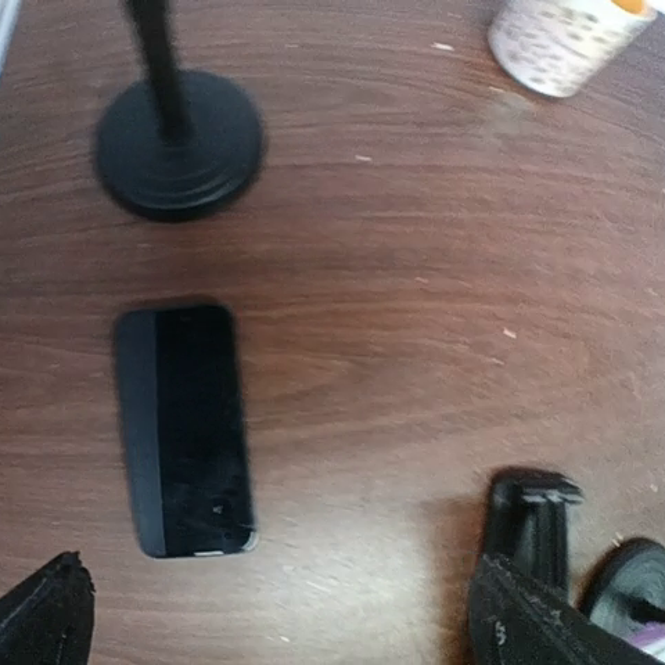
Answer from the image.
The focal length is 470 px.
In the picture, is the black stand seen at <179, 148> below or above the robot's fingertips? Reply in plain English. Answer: The black stand seen at <179, 148> appears above the robot's fingertips in the picture.
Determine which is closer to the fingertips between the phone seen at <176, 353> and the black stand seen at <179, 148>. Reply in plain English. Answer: It's the phone.
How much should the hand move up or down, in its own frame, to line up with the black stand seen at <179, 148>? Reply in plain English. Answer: You'd move 88 mm up.
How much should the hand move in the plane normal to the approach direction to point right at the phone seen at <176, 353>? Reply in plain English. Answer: Move 60 mm left and 26 mm down.
